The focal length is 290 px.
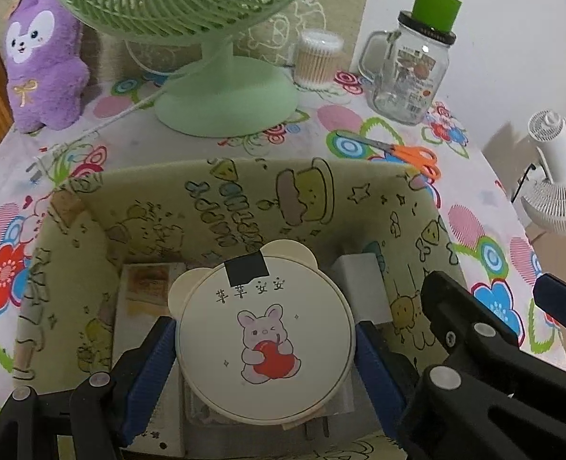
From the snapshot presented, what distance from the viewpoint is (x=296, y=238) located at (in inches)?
7.08

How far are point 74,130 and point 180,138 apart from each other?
0.155 m

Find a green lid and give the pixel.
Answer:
(436, 9)

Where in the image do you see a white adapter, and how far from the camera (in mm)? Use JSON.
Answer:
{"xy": [360, 289], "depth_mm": 164}

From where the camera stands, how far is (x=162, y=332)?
0.312 ft

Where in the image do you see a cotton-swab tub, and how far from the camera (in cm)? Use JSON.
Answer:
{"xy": [317, 56], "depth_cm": 31.9}

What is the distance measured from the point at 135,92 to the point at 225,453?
0.410 metres

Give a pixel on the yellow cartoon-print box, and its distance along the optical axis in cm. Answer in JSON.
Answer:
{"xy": [241, 203], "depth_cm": 15.1}

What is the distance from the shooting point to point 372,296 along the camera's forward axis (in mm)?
162

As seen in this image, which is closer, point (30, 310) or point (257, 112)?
point (30, 310)

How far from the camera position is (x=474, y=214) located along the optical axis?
0.906 ft

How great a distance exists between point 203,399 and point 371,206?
13.4cm

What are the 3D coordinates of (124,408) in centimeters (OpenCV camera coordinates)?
(-4.0, 4.6, 5.7)

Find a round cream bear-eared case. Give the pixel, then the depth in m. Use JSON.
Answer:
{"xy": [265, 317], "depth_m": 0.113}

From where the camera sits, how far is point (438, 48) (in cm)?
25.1

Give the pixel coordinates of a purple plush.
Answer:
[42,56]

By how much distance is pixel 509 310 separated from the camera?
0.217 meters

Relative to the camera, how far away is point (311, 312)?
11.6 cm

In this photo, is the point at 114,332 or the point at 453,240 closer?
the point at 114,332

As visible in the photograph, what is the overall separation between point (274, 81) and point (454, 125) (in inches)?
11.03

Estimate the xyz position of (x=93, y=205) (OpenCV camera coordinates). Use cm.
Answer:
(-9.9, -1.4, 13.0)

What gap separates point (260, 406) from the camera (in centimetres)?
9.3

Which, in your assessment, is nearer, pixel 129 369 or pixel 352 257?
pixel 129 369
